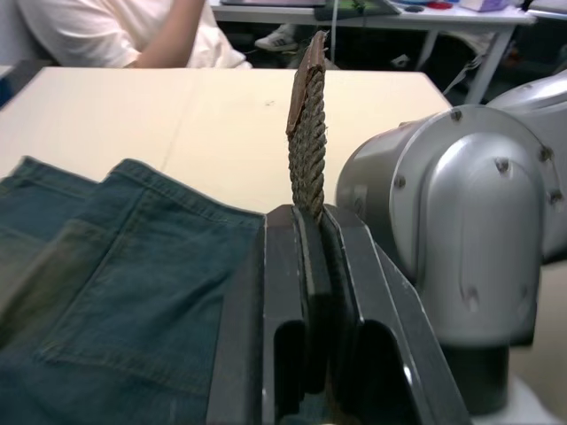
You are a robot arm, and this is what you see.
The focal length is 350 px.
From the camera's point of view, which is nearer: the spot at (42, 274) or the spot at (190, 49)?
the spot at (42, 274)
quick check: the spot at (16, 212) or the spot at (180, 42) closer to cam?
the spot at (16, 212)
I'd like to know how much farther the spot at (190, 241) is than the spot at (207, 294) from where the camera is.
1.6 inches
